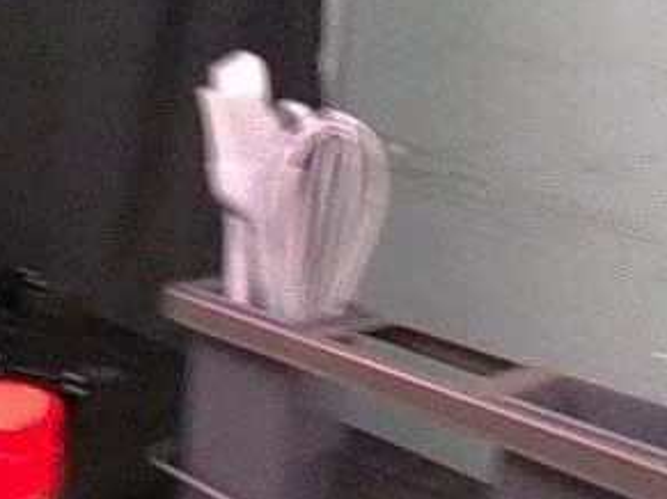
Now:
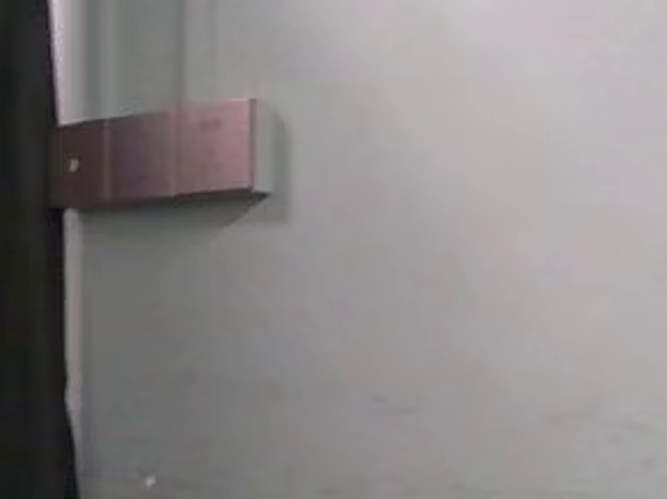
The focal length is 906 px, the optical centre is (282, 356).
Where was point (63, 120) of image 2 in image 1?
out of view
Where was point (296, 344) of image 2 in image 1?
[583, 9]
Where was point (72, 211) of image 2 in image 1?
out of view
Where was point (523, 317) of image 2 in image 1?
out of view
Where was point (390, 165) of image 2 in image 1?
out of view
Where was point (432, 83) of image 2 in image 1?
out of view
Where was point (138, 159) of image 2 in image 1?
out of view
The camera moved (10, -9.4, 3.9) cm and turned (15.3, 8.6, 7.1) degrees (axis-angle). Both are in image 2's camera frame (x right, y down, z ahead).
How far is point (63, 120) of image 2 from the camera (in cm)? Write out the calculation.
Same point in image 1: out of view, so can't triangulate
Depth ≈ 95.0 cm
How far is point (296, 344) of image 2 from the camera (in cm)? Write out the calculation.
Same point in image 1: (583, 9)
Lens distortion: small
Corrected for the turn = (583, 9) rotated by (-15.3, -8.6, -7.1) degrees = (397, 250)
Shift in x = 397 - 296 = 101 px
Pixels from centre = 397 - 282 = 115 px
Depth = (focal length × move right - pixels from centre × move ahead) / shift = (906 × 10 - 115 × 3.9) / 101 = (9060 - 448.5) / 101 = 8611.5 / 101 = 85.3 cm
